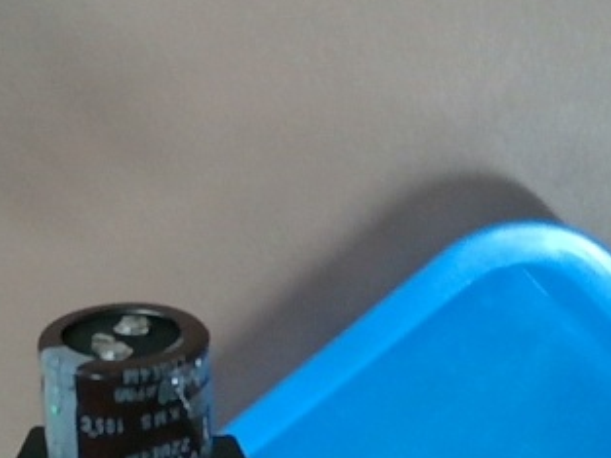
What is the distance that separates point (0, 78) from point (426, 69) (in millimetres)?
147

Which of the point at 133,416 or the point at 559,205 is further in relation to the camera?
the point at 559,205

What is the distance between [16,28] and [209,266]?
0.110 metres

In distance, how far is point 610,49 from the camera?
0.856ft

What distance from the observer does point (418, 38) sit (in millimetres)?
256

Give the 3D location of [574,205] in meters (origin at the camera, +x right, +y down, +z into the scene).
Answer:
(0.091, -0.008, 0.279)

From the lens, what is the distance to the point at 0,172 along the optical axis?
0.265m

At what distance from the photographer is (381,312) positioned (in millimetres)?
254

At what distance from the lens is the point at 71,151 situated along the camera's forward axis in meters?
0.263

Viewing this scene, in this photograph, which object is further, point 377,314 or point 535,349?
point 535,349

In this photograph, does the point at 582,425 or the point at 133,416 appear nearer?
the point at 133,416

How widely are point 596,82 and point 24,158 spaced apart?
0.198m

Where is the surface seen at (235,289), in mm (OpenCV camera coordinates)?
(-27, 23, 284)

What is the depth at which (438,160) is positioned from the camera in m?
0.271

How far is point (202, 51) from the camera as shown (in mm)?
254

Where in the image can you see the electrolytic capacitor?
(129, 419)

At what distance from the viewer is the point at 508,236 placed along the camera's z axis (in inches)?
9.66

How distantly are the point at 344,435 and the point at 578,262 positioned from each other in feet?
0.371
